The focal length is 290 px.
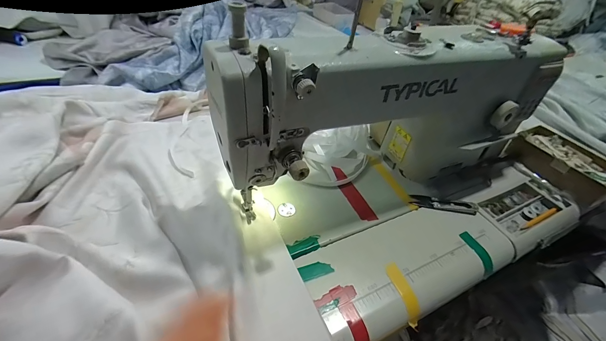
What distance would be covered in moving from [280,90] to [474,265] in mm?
350

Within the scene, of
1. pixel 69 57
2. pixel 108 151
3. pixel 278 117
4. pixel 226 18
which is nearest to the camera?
pixel 278 117

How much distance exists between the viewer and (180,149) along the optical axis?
0.48 metres

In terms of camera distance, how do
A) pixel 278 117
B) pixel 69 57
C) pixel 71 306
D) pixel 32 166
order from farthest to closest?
pixel 69 57, pixel 32 166, pixel 71 306, pixel 278 117

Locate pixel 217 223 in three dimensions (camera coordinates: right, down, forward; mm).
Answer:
(-109, 68, 377)

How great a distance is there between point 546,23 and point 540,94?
1328 mm

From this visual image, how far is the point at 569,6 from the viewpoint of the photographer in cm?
137.3

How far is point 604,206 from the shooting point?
0.53m

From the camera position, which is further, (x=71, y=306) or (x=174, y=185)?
(x=174, y=185)

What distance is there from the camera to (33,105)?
52.8 centimetres

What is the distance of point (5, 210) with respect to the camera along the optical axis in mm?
319

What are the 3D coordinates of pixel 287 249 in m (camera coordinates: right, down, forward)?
(-0.018, 0.098, 0.364)

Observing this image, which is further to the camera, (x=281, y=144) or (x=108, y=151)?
(x=108, y=151)

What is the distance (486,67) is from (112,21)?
97.2 cm

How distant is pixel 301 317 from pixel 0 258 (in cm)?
28.6

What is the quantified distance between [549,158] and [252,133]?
524mm

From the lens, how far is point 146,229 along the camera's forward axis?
34.5cm

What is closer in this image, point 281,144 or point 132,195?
point 281,144

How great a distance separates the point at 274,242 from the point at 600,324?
785 millimetres

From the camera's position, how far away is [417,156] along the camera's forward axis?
460mm

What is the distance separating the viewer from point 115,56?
656 millimetres

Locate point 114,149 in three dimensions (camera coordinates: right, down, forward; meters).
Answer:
(-0.291, -0.033, 0.458)

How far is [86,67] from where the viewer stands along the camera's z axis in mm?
637
